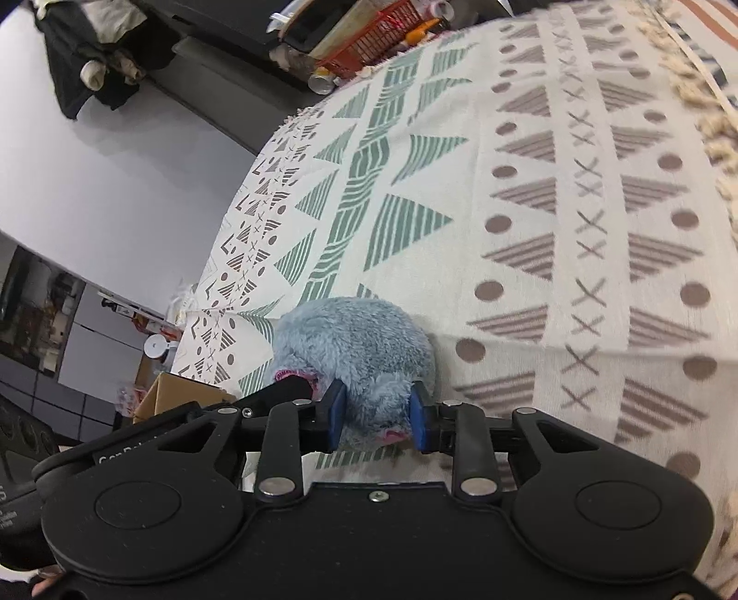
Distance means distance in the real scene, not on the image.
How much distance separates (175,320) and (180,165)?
713mm

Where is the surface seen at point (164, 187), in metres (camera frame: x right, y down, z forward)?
(-0.960, -0.524, 1.264)

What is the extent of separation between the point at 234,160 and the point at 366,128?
1.42m

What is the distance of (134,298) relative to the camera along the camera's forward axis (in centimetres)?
120.2

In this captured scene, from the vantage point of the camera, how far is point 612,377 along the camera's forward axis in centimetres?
13.2

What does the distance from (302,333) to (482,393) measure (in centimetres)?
9.9

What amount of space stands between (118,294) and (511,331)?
5.000ft

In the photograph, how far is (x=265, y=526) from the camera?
0.150 feet

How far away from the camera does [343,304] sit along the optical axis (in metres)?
0.17

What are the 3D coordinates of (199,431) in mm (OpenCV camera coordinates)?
(-47, 34, 77)

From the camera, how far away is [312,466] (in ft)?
0.78

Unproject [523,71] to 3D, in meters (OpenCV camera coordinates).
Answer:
(0.133, -0.214, 0.244)

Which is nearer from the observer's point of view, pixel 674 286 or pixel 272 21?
pixel 674 286

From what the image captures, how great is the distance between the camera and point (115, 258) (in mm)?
1124

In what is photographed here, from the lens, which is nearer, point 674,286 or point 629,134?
point 674,286

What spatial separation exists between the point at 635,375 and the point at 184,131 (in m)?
1.78

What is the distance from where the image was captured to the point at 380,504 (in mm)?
54

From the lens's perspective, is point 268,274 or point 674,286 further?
point 268,274

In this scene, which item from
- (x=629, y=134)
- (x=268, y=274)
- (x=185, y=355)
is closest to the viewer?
(x=629, y=134)

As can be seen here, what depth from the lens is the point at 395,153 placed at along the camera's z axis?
1.062ft

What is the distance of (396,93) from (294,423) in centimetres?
42.4

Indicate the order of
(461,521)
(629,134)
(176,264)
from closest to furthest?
(461,521) → (629,134) → (176,264)

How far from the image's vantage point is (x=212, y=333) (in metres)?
0.47
